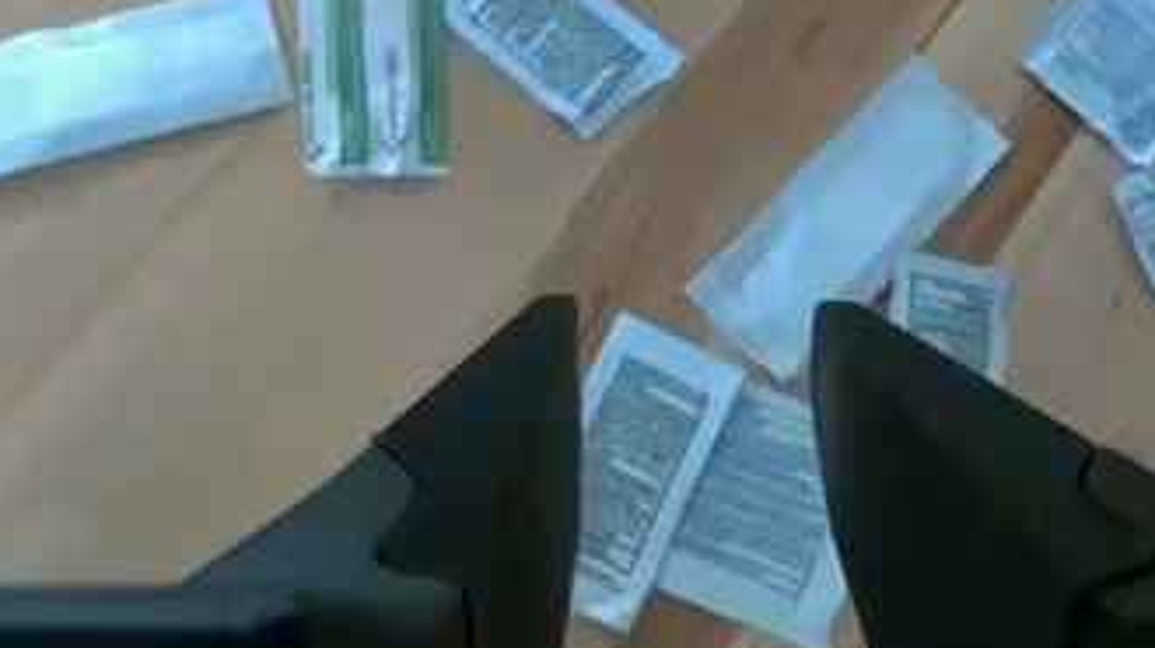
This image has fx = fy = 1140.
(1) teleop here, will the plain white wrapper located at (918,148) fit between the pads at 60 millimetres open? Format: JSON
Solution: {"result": true}
